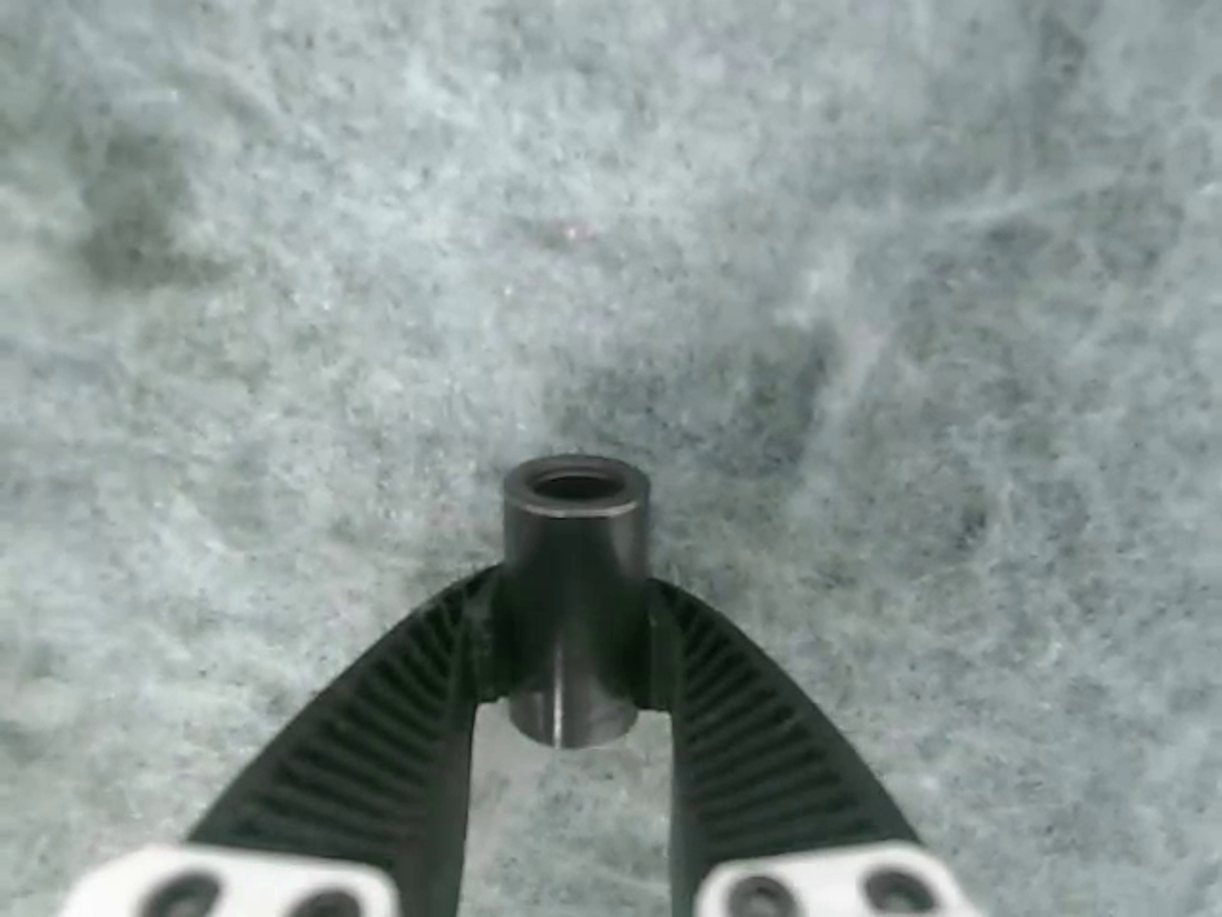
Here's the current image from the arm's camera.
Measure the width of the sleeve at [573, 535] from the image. 2 centimetres.
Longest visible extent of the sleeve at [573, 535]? 4 centimetres.
